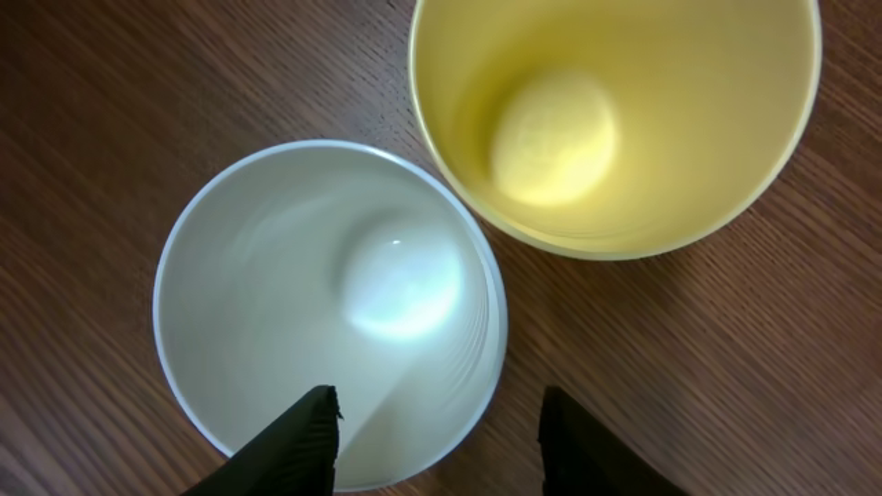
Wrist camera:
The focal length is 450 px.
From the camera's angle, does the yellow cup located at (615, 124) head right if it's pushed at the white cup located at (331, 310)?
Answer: no
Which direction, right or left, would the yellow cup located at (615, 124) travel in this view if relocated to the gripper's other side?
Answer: left
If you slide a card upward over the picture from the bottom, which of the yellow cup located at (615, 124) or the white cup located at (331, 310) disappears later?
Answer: the yellow cup
